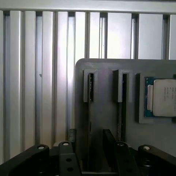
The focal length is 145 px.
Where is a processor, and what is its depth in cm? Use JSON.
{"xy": [167, 96], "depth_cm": 16.1}
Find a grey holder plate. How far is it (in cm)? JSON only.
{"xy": [106, 95], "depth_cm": 17.4}
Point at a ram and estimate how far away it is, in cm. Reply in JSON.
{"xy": [90, 88], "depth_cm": 15.4}
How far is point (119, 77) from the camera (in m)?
0.15
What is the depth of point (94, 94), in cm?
15.0
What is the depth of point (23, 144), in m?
0.18
